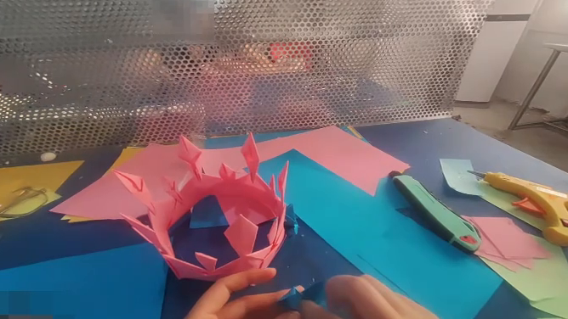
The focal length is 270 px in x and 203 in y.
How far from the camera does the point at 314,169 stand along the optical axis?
448 millimetres

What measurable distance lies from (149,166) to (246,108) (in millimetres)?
258

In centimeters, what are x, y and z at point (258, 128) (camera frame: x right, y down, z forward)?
(-5.3, -8.8, 56.5)

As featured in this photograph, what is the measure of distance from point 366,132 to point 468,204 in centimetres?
26.1

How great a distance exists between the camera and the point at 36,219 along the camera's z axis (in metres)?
0.39

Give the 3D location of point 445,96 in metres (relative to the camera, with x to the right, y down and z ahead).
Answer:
(0.367, -0.191, 0.575)

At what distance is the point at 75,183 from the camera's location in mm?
450

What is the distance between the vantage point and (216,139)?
55.0cm

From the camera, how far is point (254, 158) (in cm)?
30.7

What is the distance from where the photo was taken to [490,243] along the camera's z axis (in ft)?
1.03

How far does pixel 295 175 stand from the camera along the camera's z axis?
0.44 m

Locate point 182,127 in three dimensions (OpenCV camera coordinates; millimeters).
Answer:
(-215, -91, 567)

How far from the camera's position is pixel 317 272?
298mm

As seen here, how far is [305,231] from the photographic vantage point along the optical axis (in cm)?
34.7
